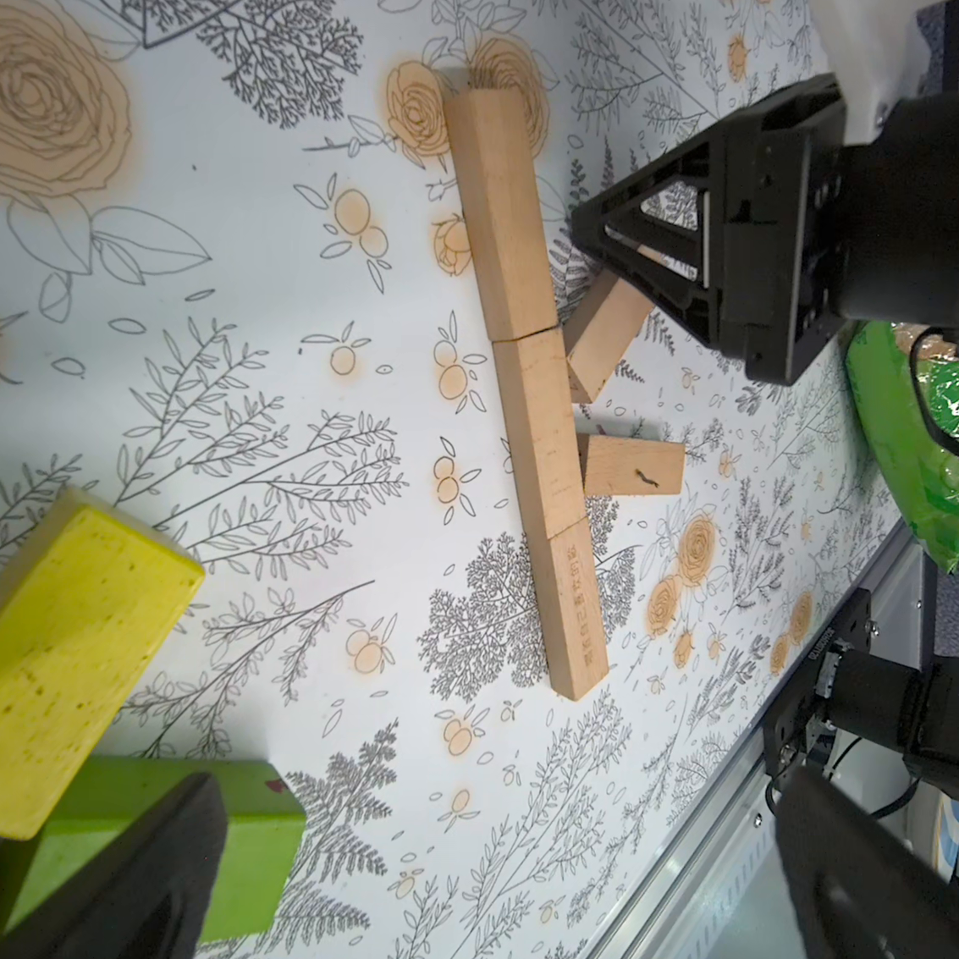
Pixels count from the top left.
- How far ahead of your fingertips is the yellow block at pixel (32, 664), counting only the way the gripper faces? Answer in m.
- approx. 0.021 m
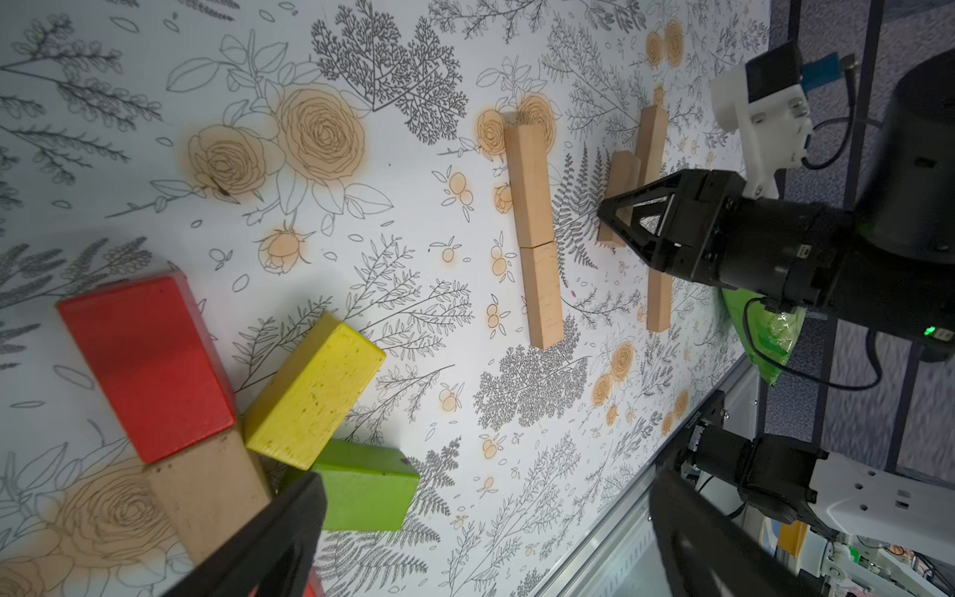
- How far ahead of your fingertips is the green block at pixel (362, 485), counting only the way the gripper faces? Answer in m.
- approx. 0.047 m
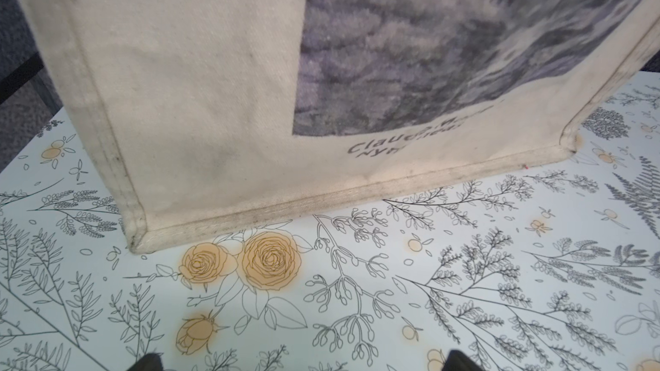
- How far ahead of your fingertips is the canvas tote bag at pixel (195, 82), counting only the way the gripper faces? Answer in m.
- approx. 0.061 m
